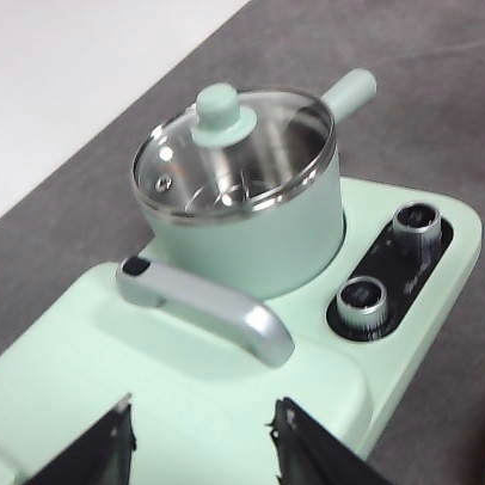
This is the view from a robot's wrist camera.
To grasp the flat griddle cover at (172, 407), the jaws have to slide left.
In the tool frame, the up-or-down offset from the tool line to the flat griddle cover at (172, 407) is 11.6 cm down.
The camera sees the flat griddle cover at (172, 407) at a depth of 33.6 cm.
